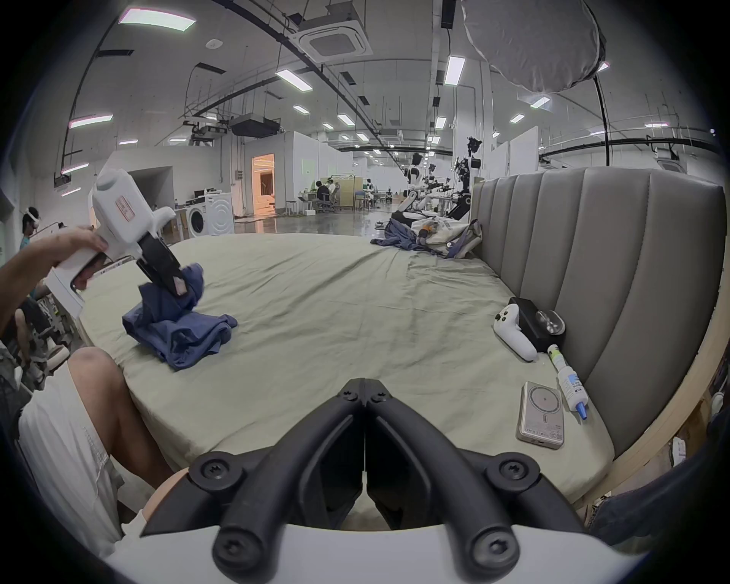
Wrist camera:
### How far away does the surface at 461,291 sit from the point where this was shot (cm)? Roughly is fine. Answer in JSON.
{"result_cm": 53}

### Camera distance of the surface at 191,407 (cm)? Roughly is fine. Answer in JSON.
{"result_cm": 19}

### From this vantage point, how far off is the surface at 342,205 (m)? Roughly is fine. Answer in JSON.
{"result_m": 6.89}

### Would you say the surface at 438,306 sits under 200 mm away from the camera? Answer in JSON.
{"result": false}

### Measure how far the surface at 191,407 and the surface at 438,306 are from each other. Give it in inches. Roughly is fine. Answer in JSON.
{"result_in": 19}

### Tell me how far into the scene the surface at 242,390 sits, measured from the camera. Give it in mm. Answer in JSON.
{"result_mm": 237}

